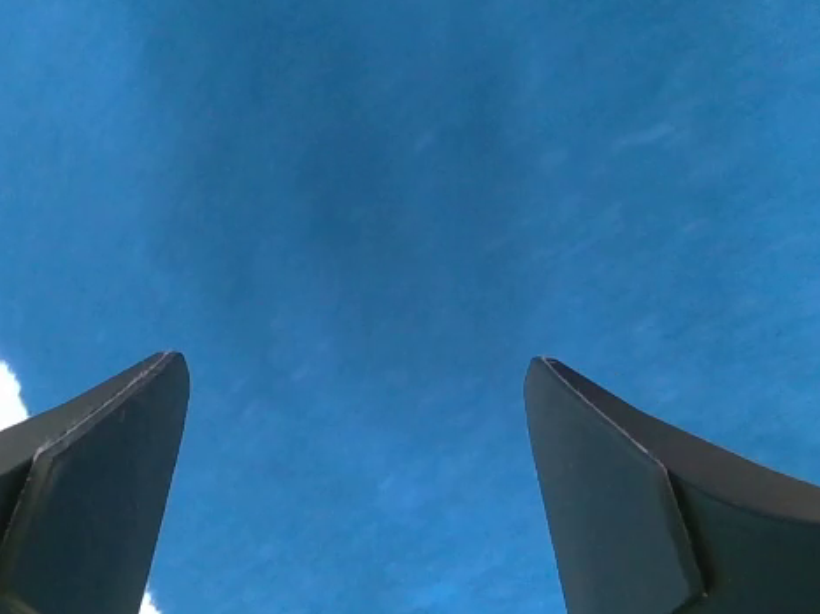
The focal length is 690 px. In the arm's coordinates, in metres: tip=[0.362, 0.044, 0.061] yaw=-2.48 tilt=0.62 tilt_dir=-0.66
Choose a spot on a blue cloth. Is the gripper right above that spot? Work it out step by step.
Blue cloth: at (364, 141)
Spot straight below the gripper: (382, 312)
Error right in the image ≈ -0.004 m
Error up in the image ≈ 0.046 m
Image right, in the arm's axes = (cos(yaw), sin(yaw)) = (cos(-2.48), sin(-2.48)) = (-0.789, -0.614)
Image up, in the arm's axes = (-sin(yaw), cos(yaw)) = (0.614, -0.789)
Move = error right · image right + error up · image up = -0.004 · (-0.789, -0.614) + 0.046 · (0.614, -0.789) = (0.031, -0.034) m
New position = tip + move = (0.362, 0.044) + (0.031, -0.034) = (0.393, 0.010) m
Length of the move = √(0.031² + (-0.034)²) = 0.046 m
Lined up (within 0.02 m)? 0.046 ≥ 0.02, so no
